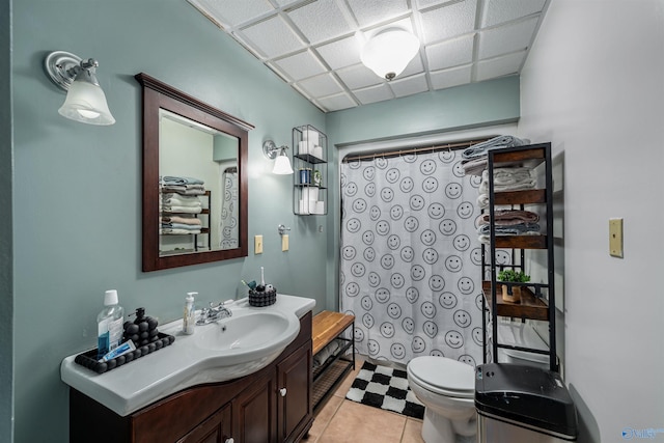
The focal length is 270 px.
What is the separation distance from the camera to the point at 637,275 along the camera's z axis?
29.5 inches

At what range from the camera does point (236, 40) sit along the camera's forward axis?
64.8 inches

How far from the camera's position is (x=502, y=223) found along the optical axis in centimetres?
139

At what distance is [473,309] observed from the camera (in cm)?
218

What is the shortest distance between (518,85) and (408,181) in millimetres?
1045

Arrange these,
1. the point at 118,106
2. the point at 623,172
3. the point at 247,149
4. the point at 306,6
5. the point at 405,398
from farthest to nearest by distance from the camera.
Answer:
the point at 405,398, the point at 247,149, the point at 306,6, the point at 118,106, the point at 623,172

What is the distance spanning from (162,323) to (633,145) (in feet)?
6.01

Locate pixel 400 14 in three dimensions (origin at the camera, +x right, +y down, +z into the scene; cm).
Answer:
(37, -110, 144)

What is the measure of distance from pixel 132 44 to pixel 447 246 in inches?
91.6

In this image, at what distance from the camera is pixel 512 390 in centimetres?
107

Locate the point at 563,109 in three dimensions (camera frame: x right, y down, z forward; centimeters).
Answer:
(106, -51, 124)

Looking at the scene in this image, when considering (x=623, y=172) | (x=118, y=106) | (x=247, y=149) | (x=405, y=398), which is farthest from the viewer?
(x=405, y=398)

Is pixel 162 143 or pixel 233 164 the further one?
pixel 233 164

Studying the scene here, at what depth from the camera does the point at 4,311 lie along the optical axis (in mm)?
277

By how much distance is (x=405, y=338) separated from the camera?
2400 millimetres

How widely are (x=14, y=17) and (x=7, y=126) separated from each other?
1.05 m

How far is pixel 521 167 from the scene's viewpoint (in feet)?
5.00

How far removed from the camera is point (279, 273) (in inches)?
80.2

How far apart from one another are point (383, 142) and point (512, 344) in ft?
6.15

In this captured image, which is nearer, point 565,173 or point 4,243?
point 4,243

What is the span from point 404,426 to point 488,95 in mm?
2460

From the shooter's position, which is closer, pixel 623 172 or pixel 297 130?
pixel 623 172

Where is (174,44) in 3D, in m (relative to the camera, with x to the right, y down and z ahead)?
(-0.76, -0.85, 1.31)
